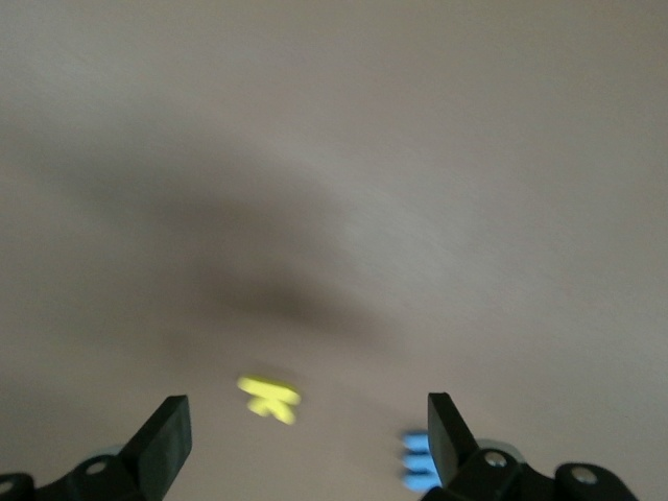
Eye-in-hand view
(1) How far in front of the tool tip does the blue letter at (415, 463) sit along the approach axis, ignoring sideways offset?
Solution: 8.9 cm
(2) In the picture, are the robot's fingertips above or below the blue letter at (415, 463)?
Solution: Above
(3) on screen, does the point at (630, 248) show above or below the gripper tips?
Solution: Above
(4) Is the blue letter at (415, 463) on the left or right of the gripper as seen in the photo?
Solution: Right
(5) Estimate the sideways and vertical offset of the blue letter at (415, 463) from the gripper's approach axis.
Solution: Right: 6.4 cm, down: 9.0 cm
